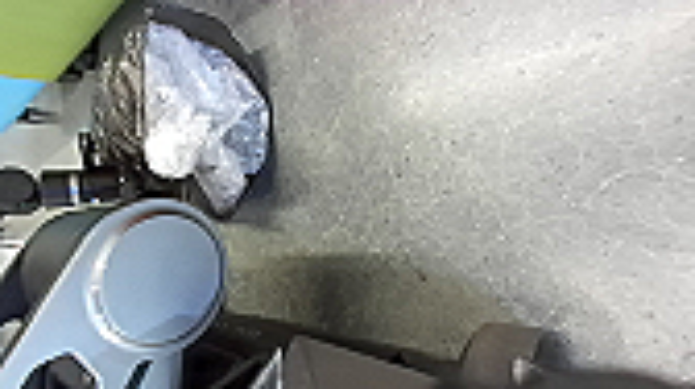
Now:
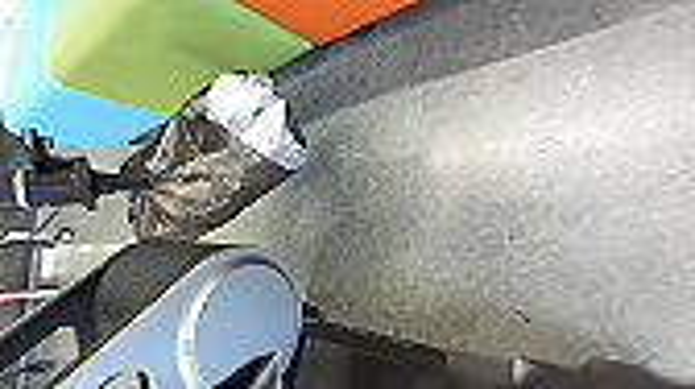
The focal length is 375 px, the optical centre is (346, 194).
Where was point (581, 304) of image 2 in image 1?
[480, 250]
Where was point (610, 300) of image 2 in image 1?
[512, 241]
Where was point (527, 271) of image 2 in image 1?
[419, 215]
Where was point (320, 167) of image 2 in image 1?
hidden
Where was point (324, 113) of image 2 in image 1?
hidden
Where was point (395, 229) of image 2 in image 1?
[279, 182]
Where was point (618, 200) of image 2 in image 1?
[516, 107]
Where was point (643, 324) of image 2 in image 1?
[552, 269]
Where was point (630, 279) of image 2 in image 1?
[535, 211]
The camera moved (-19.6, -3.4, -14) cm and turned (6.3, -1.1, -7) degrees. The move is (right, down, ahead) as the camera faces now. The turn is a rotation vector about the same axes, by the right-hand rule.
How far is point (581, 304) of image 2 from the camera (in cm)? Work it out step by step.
Same point in image 1: (480, 250)
Lens distortion: small
Corrected for the turn = (480, 250) rotated by (-6.3, 1.1, 7) degrees = (481, 311)
Shift in x = 481 - 581 = -100 px
Pixels from centre = 481 - 346 = 135 px
Depth = (focal length * move right - pixels from centre * move ahead) / shift = (375 * (-19.6) - 135 * (-14)) / (-100) = (-7350 - (-1890)) / (-100) = -5460 / (-100) = 54.6 cm
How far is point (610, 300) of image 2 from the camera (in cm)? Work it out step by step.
Same point in image 1: (512, 241)
Lens distortion: small
Corrected for the turn = (512, 241) rotated by (-6.3, 1.1, 7) degrees = (515, 305)
Shift in x = 515 - 610 = -95 px
Pixels from centre = 515 - 346 = 169 px
Depth = (focal length * move right - pixels from centre * move ahead) / shift = (375 * (-19.6) - 169 * (-14)) / (-95) = (-7350 - (-2366)) / (-95) = -4984 / (-95) = 52.5 cm
